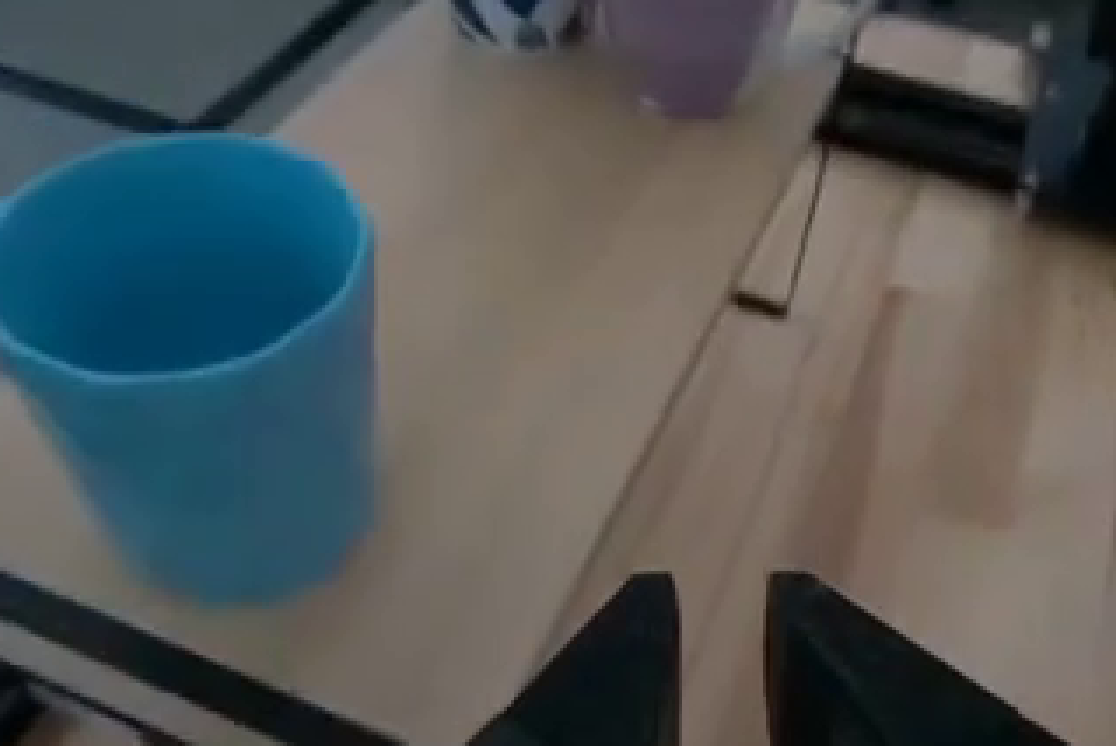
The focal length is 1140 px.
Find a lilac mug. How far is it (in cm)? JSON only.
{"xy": [701, 8], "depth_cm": 43.4}
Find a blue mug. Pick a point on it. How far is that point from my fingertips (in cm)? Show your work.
Where the fingertips would meet: pixel (738, 637), depth ≈ 11.0 cm
Blue mug: pixel (173, 267), depth ≈ 30.1 cm
Ahead = object depth − fingertip depth = 30.1 − 11.0 = 19.1 cm
Right of the fingertips ≈ -13.3 cm
Down from the fingertips ≈ -6.5 cm
Distance = √(ahead² + right² + down²) = √(19.1² + (-13.3)² + (-6.5)²) = 24.2 cm
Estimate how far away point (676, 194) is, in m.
0.442
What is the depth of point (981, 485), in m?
0.550
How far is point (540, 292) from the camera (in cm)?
40.0
